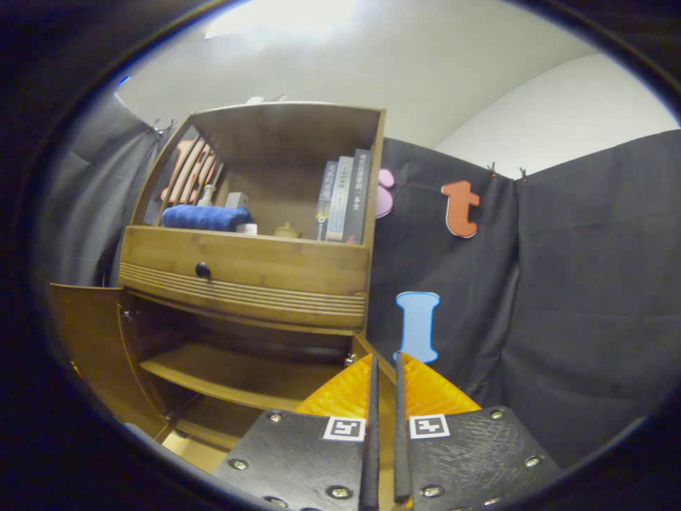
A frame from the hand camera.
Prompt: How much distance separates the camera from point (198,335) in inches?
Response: 24.8

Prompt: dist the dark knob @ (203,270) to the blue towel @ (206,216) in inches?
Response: 5.0

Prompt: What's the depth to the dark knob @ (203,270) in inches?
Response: 13.1

